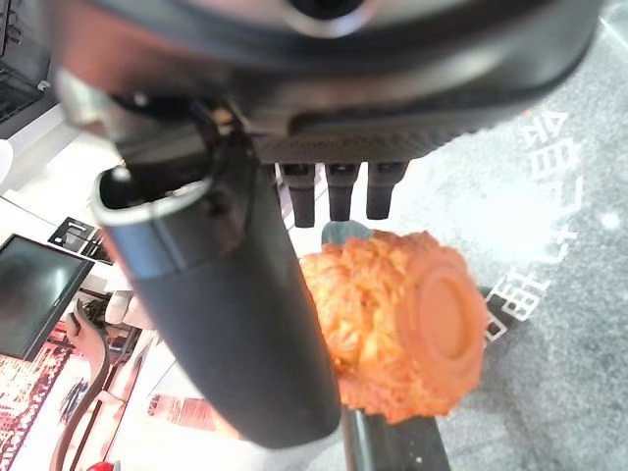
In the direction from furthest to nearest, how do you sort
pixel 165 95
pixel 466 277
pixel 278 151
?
pixel 466 277, pixel 278 151, pixel 165 95

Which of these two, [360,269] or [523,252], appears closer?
[360,269]

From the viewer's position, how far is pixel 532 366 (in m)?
0.132

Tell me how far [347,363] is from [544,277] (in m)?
0.092

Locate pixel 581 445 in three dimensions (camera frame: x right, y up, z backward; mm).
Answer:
(103, -78, -111)

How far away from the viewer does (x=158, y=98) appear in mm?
47

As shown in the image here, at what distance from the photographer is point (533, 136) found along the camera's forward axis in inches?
5.56

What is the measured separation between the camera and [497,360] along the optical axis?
0.140m

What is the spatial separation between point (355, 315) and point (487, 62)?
64 millimetres

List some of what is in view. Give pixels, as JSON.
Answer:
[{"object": "pineapple", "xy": [402, 335]}]

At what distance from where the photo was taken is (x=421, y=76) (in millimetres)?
47

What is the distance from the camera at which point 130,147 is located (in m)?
0.048

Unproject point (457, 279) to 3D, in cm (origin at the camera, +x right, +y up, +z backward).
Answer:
(4.9, -1.2, -10.1)

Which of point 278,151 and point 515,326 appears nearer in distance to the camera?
point 278,151

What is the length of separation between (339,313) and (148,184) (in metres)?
0.058

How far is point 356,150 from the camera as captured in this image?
0.072 metres

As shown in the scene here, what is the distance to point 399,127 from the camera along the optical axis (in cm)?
5.6

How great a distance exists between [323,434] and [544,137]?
0.513 feet
